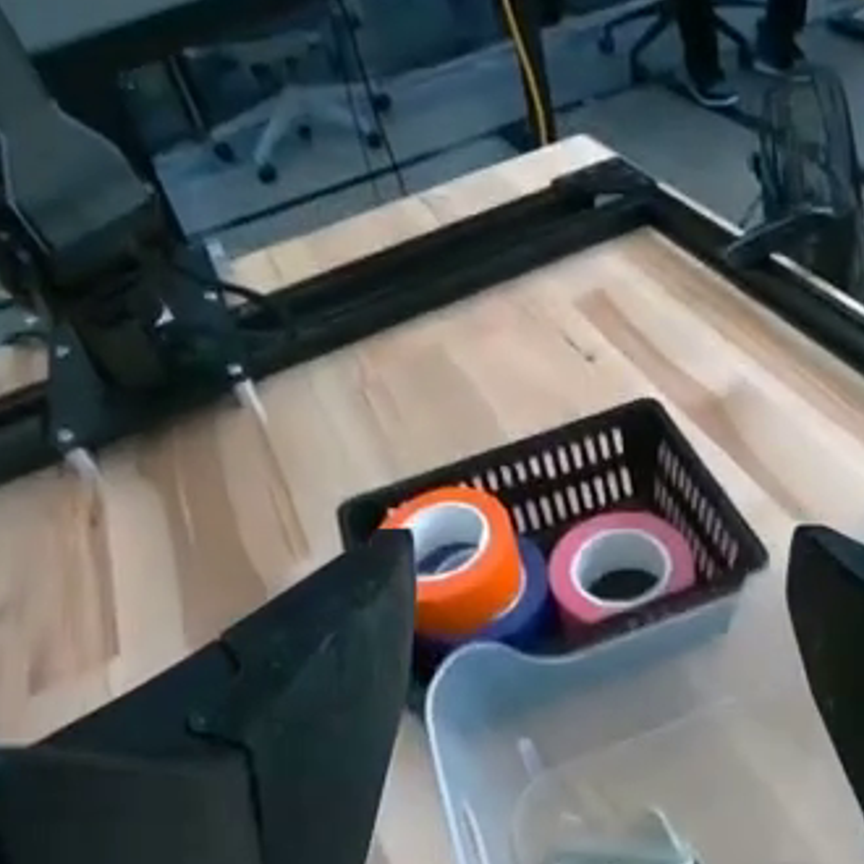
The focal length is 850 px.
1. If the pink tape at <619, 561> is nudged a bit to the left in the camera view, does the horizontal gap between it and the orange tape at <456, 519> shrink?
yes
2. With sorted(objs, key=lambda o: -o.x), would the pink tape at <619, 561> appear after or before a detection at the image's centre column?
before
